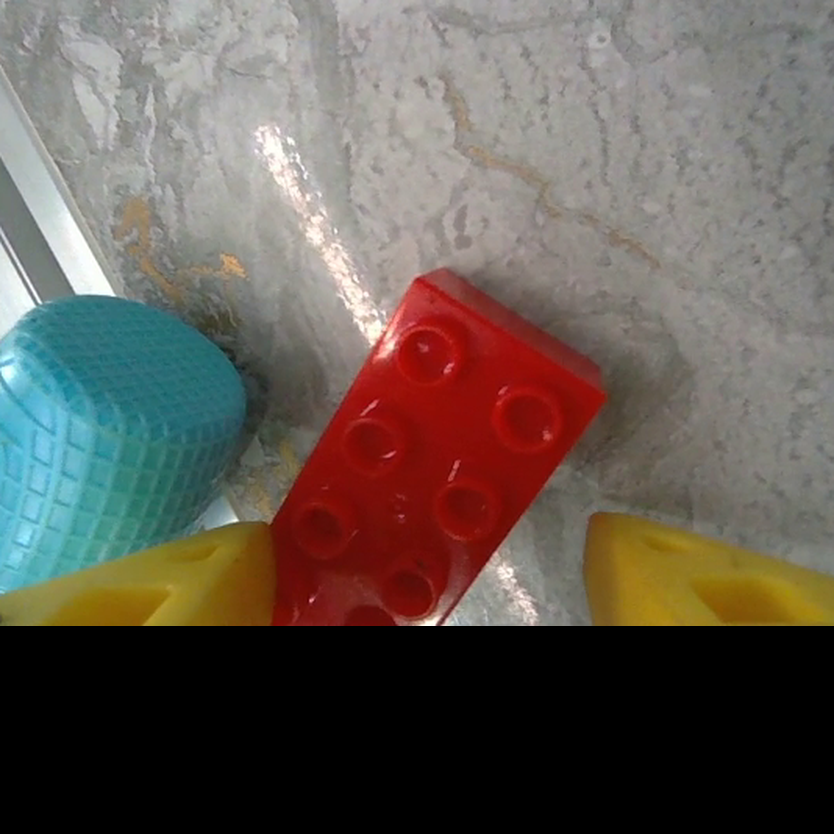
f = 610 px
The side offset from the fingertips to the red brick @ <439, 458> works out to 0.001 meters right.
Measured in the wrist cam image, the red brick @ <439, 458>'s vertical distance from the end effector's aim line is 0.016 meters up.
